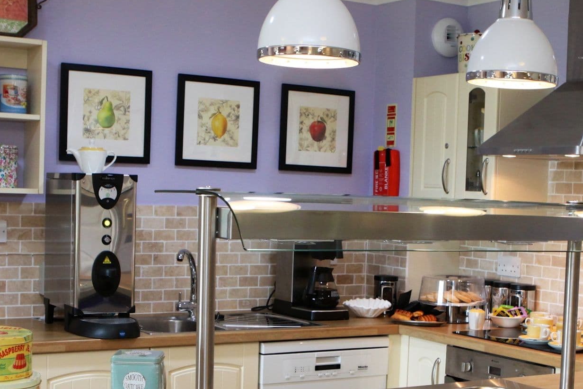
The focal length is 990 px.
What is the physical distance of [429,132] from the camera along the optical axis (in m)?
4.82

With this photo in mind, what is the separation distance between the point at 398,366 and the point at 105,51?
1.95m

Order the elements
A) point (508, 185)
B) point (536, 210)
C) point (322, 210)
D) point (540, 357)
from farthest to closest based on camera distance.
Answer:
1. point (508, 185)
2. point (540, 357)
3. point (536, 210)
4. point (322, 210)

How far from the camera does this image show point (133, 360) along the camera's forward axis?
1.82 m

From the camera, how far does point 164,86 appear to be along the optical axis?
468 centimetres

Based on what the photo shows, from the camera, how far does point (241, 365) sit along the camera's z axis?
4171 millimetres

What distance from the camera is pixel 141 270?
4.59 meters

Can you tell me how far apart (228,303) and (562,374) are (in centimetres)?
237

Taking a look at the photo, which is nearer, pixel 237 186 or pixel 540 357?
pixel 540 357

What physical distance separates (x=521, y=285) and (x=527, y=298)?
0.07 meters

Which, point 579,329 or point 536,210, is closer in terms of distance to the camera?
point 536,210

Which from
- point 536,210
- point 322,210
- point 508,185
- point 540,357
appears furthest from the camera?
point 508,185

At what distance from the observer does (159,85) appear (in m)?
4.67

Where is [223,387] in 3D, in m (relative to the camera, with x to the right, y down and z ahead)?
(-0.29, 0.81, 4.13)

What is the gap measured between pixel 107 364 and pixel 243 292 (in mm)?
1120

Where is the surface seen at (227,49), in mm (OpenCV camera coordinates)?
(-303, -686, 4824)

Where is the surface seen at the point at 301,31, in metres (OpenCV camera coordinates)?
(0.02, -0.35, 2.16)

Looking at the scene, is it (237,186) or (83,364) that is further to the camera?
(237,186)

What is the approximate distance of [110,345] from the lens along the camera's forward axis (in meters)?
3.85

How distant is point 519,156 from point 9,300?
230 cm

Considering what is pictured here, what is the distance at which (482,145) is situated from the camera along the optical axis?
14.0 feet

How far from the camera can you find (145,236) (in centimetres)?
461

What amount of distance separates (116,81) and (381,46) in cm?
142
